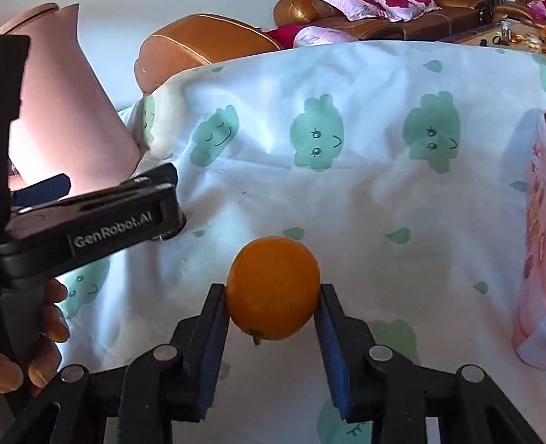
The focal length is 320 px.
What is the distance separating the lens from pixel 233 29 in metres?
1.020

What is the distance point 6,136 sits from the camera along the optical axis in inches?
3.25

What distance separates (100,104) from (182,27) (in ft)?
3.403

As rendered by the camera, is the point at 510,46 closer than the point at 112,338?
No

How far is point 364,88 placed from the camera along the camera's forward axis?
22.0 centimetres

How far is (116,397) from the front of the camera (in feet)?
0.205

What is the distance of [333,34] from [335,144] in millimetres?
1154

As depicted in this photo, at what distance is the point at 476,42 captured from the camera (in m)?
1.183

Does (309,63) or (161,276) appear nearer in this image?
(161,276)

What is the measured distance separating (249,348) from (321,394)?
0.042 metres

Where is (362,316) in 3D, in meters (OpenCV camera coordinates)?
(0.042, 0.045, 0.140)

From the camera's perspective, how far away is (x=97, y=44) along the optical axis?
164.0cm

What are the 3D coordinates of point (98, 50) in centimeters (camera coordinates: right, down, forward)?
(-118.8, -115.8, 166.3)

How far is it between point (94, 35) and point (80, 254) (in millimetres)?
2254

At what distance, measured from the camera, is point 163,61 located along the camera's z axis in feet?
3.937

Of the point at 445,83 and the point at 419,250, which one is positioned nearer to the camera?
the point at 419,250

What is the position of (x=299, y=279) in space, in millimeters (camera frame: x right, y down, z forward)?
(9, 20, 107)

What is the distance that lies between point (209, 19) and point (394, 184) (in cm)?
121.3

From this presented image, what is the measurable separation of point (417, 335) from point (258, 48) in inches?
43.53

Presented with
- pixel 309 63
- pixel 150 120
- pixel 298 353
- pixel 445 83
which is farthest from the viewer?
pixel 150 120

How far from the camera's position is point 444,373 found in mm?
70

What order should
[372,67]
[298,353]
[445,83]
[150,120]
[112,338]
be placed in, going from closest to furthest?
[298,353] < [112,338] < [445,83] < [372,67] < [150,120]

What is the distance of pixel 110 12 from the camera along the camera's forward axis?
1559 mm
